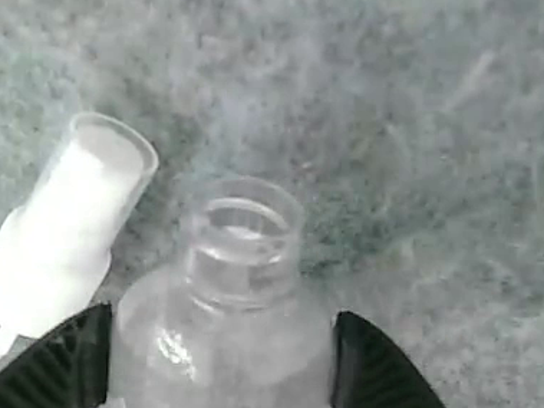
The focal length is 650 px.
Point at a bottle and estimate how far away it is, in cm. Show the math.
Pixel: (223, 355)
Edges: (111, 372), (331, 376)
Span in pixels = √((331 − 111)² + (376 − 372)²) = 220 px
Physical span ≈ 4.1 cm
Distance = focal length × physical span ÷ span in pixels = 650 × 4.1 ÷ 220 = 12.1 cm
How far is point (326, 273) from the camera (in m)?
0.134
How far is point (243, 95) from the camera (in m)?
0.119
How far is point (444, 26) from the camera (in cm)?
10.9
